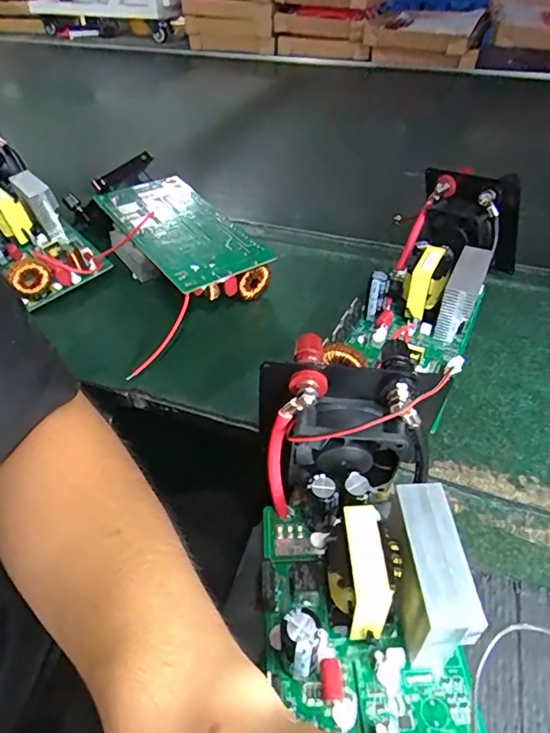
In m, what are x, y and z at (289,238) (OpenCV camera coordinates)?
(0.016, -0.142, 0.560)

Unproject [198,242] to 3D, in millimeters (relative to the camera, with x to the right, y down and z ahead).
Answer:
(-71, -114, 466)

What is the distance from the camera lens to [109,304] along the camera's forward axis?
1.589 ft

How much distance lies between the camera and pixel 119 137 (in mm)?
1552

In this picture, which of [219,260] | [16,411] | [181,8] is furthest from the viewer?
[181,8]

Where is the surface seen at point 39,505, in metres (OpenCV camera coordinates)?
(-0.117, 0.069, 0.250)

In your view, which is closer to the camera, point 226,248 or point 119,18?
point 226,248

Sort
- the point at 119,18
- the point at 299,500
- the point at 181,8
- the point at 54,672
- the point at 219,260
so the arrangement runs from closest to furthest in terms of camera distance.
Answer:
the point at 299,500 < the point at 54,672 < the point at 219,260 < the point at 181,8 < the point at 119,18

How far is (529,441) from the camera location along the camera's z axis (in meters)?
0.343

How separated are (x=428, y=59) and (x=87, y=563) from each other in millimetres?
1191

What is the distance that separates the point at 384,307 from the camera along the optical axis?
1.397ft

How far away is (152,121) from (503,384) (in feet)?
4.699

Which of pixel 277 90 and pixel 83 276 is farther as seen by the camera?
pixel 277 90

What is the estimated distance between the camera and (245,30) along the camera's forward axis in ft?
4.015

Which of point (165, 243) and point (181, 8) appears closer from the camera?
point (165, 243)

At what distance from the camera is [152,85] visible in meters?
1.448

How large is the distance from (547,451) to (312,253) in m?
0.302

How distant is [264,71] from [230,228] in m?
1.009

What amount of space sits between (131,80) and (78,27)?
0.746 ft

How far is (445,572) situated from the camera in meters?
0.223

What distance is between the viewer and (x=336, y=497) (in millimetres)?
268

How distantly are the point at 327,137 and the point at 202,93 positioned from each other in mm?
374

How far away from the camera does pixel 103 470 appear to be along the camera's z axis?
0.270 m
